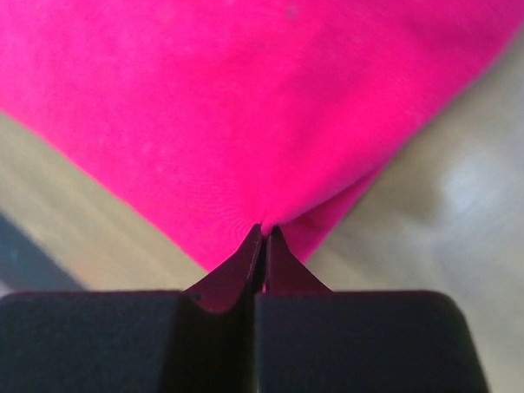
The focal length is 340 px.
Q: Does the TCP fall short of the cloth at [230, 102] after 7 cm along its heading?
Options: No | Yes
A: No
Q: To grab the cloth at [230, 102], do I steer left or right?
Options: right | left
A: left
